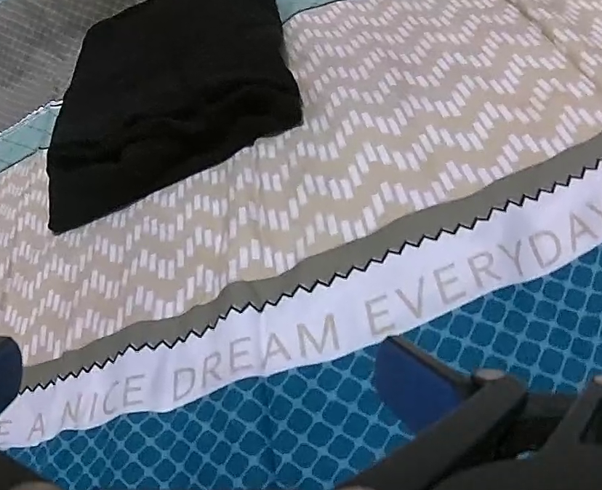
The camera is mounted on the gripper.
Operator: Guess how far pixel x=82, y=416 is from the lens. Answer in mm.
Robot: 281 mm
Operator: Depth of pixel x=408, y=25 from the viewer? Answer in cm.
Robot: 40.7 cm
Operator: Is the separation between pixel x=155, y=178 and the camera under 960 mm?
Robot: yes
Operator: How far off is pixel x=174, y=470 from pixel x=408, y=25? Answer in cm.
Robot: 35.6 cm
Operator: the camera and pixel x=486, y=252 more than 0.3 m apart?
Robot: no
